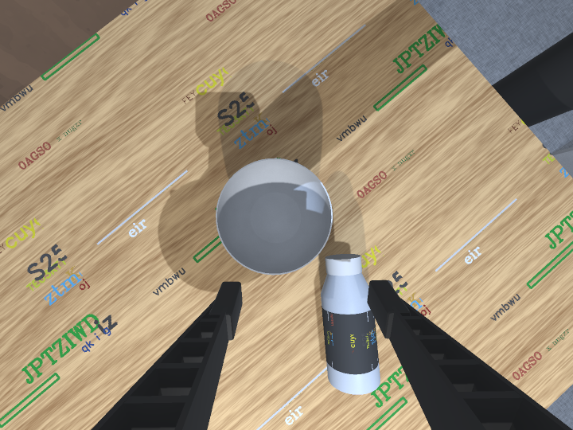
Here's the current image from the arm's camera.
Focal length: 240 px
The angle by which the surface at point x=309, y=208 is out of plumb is 45°.
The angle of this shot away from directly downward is 3°.
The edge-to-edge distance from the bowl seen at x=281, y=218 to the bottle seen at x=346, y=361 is 1.3 centimetres.
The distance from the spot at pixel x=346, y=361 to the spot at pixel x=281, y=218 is 12.7 centimetres.
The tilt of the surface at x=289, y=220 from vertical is 90°.
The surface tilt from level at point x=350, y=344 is 13°.
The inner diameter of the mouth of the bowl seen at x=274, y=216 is 8.7 centimetres.
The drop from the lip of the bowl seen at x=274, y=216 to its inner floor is 4.2 centimetres.
